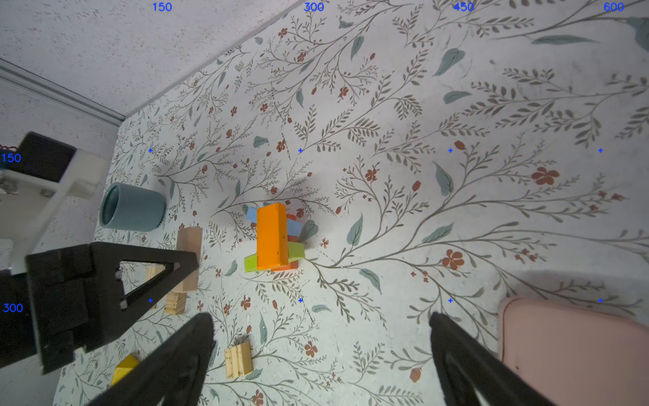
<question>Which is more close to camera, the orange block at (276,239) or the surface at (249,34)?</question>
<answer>The orange block at (276,239)</answer>
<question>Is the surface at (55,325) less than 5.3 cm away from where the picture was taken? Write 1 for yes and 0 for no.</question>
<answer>0</answer>
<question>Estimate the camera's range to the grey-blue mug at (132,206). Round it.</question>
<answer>About 39 cm</answer>
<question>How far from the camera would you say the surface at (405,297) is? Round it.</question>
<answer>About 20 cm</answer>
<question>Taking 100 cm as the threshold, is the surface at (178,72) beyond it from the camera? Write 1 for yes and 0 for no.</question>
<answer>0</answer>
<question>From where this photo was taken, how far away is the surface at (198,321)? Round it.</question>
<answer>About 9 cm</answer>
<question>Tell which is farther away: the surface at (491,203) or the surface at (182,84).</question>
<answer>The surface at (182,84)</answer>
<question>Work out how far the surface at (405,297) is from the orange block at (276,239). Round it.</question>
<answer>About 13 cm</answer>
